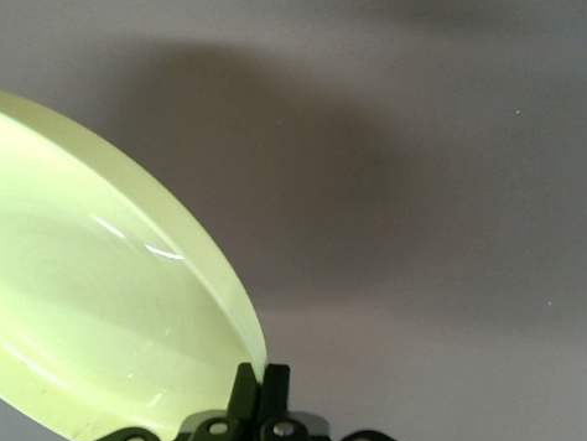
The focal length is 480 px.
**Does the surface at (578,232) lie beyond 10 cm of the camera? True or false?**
True.

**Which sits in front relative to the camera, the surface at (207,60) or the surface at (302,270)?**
The surface at (207,60).

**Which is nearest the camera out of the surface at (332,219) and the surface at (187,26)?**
The surface at (187,26).

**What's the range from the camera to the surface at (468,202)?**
About 27.8 cm.

